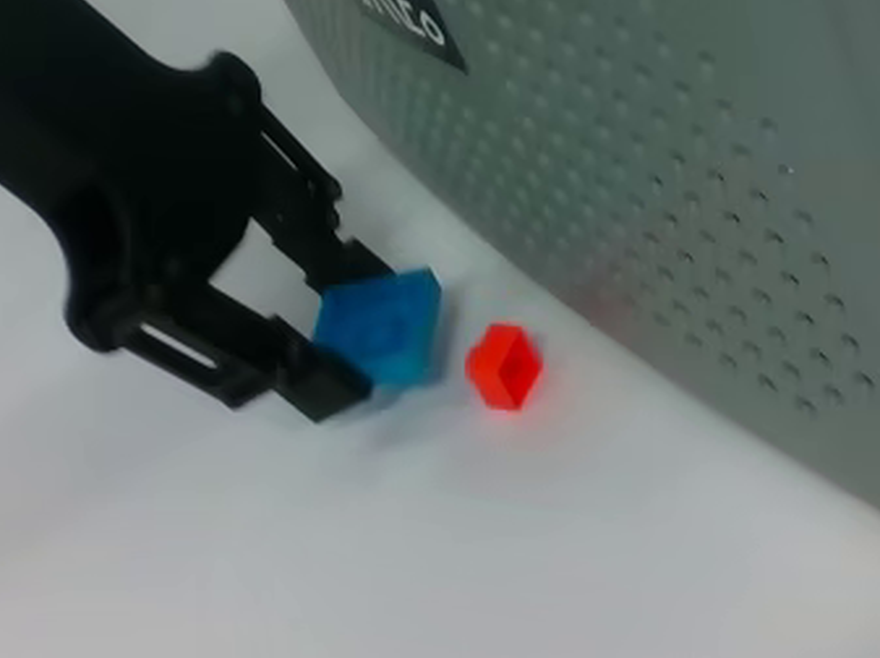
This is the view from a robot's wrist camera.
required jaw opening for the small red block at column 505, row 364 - 0.02 metres
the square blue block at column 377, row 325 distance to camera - 0.41 metres
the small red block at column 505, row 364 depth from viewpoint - 0.39 metres
